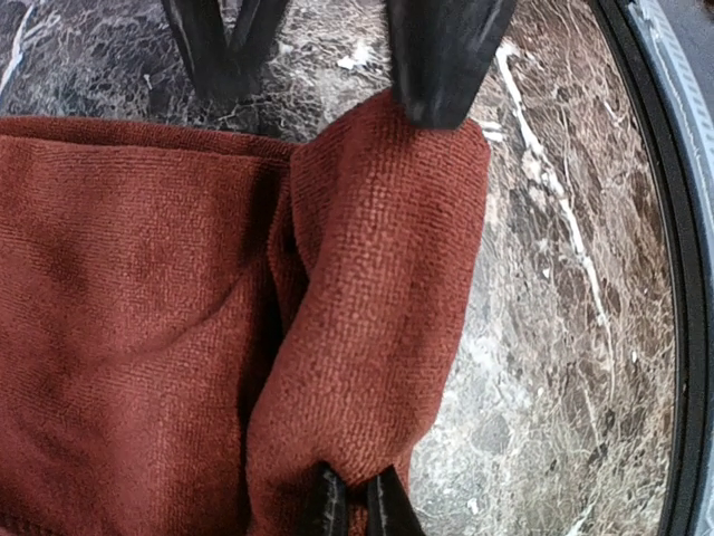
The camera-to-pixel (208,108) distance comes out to 0.12 m.
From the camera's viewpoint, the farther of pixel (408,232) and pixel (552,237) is pixel (552,237).
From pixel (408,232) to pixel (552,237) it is 0.10 m.
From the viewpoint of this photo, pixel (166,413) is 0.09 m away.
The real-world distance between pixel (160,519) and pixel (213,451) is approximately 0.03 m.
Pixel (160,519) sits 0.08 m from the camera.
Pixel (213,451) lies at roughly 0.09 m from the camera.
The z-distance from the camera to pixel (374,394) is 0.07 m.
